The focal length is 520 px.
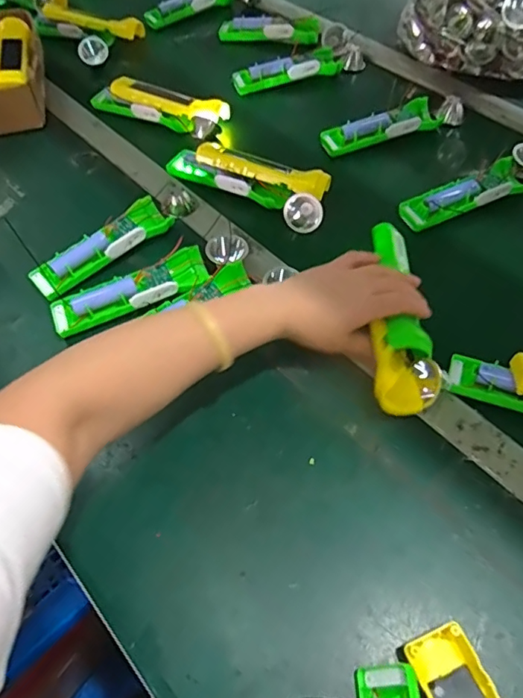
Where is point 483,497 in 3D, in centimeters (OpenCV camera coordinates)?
(18.1, 12.0, 41.8)

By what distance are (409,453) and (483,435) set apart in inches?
2.72

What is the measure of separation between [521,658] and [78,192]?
65.6 centimetres

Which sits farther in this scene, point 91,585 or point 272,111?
point 272,111

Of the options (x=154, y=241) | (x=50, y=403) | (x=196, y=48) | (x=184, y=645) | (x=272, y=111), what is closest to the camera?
(x=50, y=403)

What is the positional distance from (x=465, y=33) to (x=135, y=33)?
0.52 m

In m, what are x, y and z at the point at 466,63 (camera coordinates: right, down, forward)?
(0.297, -0.414, 0.749)

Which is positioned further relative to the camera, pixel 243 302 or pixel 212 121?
pixel 212 121

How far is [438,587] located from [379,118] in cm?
55.8

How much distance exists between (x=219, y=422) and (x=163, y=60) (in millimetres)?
756

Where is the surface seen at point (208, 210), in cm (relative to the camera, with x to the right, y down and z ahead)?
(-6.4, -16.6, 61.8)

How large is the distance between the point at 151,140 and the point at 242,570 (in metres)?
0.61

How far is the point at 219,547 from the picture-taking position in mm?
405

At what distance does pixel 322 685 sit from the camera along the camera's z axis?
1.156 feet

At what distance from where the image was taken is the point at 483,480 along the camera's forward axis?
0.42m

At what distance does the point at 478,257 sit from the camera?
0.62 meters

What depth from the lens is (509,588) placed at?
0.38 m

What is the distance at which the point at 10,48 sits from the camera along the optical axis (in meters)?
0.73

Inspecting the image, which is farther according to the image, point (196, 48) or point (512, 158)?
point (196, 48)

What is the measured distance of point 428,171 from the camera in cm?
83.2

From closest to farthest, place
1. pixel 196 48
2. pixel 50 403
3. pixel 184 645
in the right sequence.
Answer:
pixel 50 403
pixel 184 645
pixel 196 48

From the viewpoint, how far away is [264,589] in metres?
0.39

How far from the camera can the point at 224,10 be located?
0.93 m
